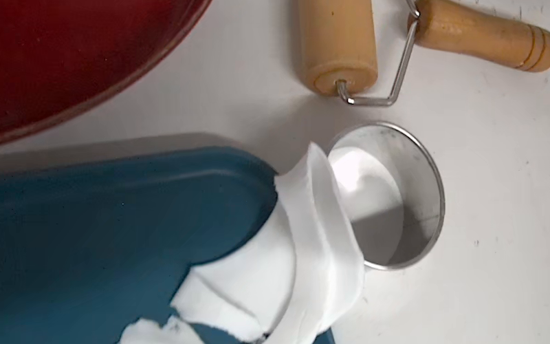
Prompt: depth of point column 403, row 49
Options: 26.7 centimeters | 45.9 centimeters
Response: 26.7 centimeters

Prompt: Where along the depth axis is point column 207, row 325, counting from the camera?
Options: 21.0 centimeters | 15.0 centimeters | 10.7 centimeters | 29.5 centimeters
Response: 21.0 centimeters

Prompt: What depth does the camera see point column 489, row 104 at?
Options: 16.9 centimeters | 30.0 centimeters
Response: 30.0 centimeters

